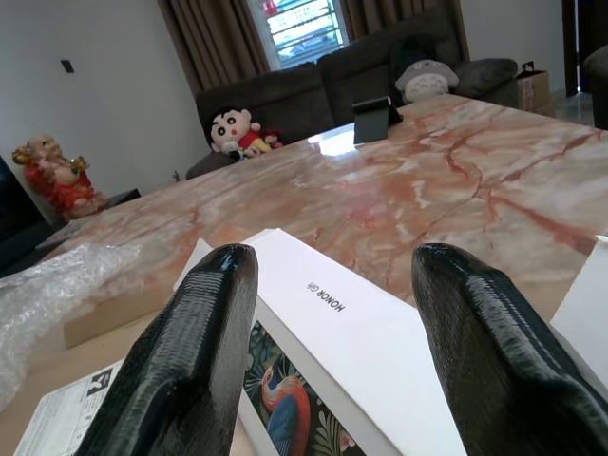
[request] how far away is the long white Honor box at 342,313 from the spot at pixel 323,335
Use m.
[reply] 0.019 meters
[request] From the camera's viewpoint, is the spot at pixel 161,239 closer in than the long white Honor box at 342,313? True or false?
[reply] false
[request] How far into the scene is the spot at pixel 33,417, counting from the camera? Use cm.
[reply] 26.8 centimeters
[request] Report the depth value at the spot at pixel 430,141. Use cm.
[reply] 57.8 centimeters
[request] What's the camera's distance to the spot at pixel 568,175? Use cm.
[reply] 35.4 centimeters
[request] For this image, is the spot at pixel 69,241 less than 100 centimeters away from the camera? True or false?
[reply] true
